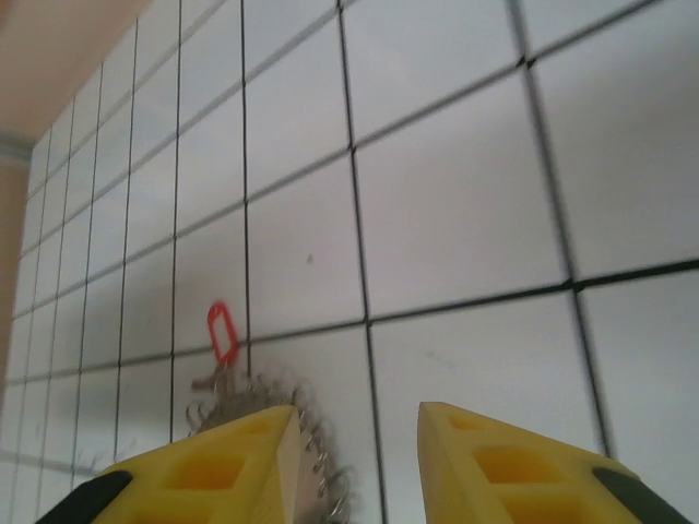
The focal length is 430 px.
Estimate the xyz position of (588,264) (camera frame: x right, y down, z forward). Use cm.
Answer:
(9.0, -0.1, 16.1)

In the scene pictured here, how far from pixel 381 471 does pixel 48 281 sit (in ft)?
1.889

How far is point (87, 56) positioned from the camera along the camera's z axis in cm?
60.6

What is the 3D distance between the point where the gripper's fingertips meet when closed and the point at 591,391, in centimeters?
10.6

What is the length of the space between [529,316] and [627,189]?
0.059m

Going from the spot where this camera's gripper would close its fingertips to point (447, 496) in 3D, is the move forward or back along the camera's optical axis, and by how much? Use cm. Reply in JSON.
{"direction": "back", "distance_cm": 2.7}

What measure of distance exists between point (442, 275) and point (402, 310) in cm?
2.7

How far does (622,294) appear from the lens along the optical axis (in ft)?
0.501

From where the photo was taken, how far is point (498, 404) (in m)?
0.175

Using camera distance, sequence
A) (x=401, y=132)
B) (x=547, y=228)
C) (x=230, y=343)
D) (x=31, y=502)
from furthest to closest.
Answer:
1. (x=31, y=502)
2. (x=230, y=343)
3. (x=401, y=132)
4. (x=547, y=228)

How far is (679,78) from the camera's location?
15.1 cm

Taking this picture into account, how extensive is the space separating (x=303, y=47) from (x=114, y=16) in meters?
0.404

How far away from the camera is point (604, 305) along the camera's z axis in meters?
0.156

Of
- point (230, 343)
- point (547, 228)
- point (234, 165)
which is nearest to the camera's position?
point (547, 228)

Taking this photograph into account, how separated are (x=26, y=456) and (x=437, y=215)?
62.5 cm

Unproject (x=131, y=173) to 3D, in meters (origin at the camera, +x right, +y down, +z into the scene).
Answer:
(-0.229, -0.098, 0.451)

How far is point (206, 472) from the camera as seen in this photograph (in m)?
0.071

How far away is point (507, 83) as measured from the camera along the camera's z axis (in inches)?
7.57

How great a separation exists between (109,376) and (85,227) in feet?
0.667

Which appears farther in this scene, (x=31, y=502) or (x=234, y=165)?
(x=31, y=502)

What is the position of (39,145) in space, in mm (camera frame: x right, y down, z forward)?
(-520, -203, 718)

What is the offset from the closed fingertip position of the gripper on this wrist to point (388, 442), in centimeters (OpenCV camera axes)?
(1.7, 5.0, 11.3)

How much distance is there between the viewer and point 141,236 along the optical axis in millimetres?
414

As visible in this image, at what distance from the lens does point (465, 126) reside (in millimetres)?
203

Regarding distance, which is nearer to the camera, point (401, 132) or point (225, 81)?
point (401, 132)

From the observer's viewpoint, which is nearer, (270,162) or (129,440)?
(270,162)

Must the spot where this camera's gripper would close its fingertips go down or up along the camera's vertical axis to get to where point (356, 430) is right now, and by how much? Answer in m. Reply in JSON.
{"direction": "down", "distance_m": 0.049}
